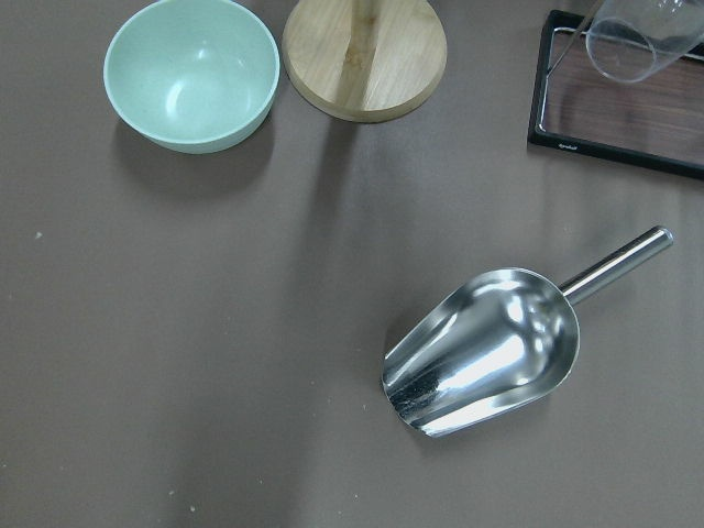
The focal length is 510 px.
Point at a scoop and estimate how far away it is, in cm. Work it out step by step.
Position in the image: (497, 345)
Edge pixels: (508, 268), (559, 384)
Span in pixels = sqrt((559 - 508)^2 + (384 - 268)^2) = 127 px
Real span: about 9.0 cm
Distance from the camera = focal length * real span / span in pixels = 510 * 9.0 / 127 = 36.1 cm
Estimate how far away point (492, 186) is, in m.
0.439
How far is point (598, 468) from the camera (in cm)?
38.4
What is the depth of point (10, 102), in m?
0.440
